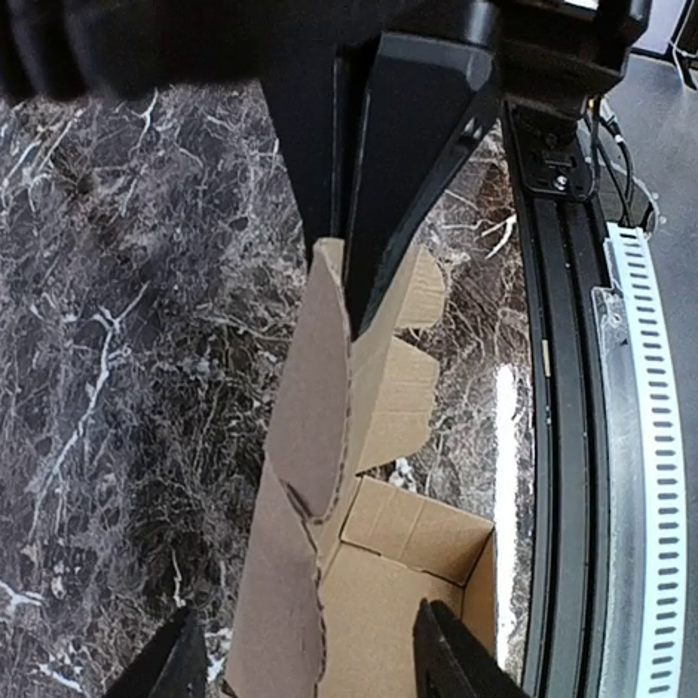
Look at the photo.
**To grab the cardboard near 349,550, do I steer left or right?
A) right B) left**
A

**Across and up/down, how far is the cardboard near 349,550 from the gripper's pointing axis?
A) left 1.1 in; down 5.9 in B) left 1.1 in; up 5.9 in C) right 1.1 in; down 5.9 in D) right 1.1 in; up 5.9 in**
C

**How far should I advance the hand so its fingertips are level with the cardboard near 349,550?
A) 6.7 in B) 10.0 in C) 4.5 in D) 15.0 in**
A

